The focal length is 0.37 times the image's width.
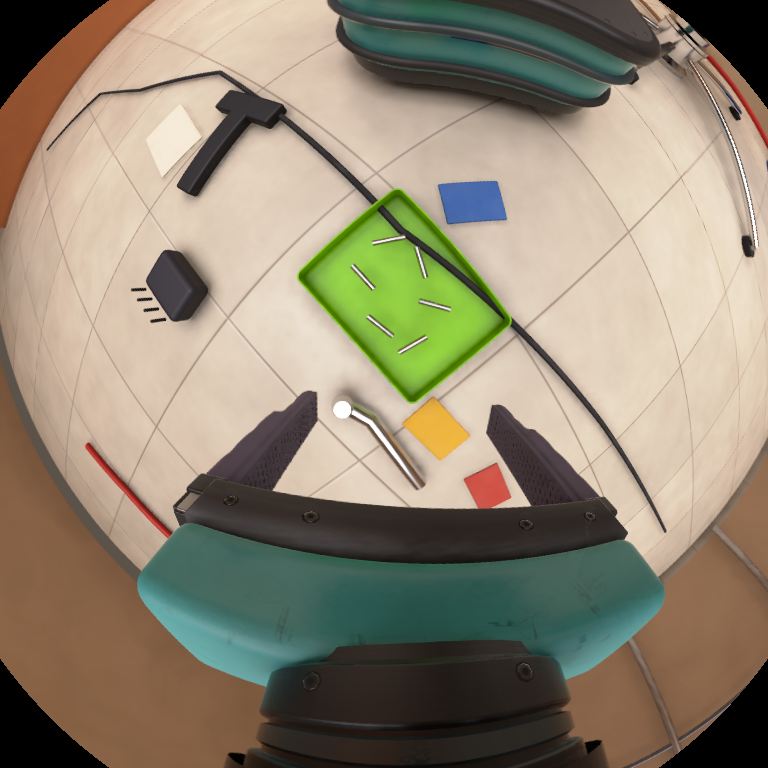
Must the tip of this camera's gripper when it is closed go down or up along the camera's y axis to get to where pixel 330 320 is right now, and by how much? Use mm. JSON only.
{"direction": "up", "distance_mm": 120}

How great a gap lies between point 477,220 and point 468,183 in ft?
0.212

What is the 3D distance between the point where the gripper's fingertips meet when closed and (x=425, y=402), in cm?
25.5

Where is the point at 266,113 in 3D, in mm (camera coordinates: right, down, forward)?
(-200, -461, 298)

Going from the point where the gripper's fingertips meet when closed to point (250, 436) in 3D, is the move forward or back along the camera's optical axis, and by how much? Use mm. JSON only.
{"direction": "back", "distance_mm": 80}

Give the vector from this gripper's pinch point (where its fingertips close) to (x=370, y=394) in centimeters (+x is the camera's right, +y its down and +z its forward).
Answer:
(-3.6, -0.5, 25.0)

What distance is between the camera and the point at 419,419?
0.459 m

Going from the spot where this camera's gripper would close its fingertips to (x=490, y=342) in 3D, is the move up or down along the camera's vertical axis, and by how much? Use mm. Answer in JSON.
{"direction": "up", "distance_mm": 82}

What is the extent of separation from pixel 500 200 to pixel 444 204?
0.304 feet

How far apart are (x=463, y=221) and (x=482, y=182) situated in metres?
0.080

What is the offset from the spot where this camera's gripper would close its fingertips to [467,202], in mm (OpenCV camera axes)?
(112, -298, 154)

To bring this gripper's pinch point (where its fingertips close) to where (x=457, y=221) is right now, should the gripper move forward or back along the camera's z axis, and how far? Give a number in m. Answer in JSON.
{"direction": "forward", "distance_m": 0.164}

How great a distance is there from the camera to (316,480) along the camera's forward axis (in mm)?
509

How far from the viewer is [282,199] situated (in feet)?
1.225

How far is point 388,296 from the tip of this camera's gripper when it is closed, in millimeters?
254

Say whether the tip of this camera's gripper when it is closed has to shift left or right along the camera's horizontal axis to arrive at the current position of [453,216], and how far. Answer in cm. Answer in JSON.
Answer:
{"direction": "right", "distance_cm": 9.0}

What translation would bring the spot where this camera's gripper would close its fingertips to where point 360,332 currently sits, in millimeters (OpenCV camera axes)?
(-51, -100, 220)

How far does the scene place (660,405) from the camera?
1.423ft

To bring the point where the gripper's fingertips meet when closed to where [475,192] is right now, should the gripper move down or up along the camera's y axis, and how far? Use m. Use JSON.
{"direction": "up", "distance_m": 0.317}

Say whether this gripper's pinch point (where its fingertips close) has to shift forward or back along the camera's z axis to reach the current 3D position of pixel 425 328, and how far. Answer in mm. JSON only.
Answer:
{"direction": "forward", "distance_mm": 214}
